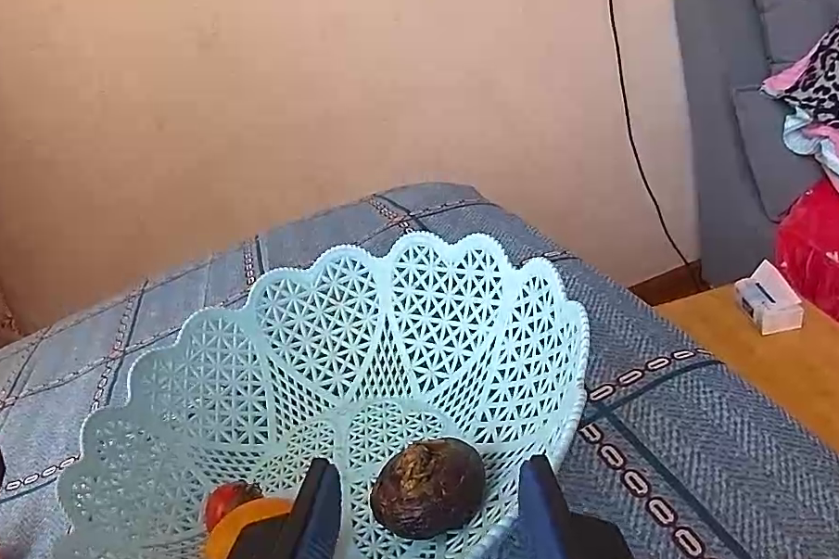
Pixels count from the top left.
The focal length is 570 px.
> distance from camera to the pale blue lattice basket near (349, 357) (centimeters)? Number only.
29.1
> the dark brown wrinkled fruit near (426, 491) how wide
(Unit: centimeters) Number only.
3.9
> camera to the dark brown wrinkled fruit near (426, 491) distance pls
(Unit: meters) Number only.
0.184
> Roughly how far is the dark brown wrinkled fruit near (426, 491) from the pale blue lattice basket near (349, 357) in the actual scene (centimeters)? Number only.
12.0
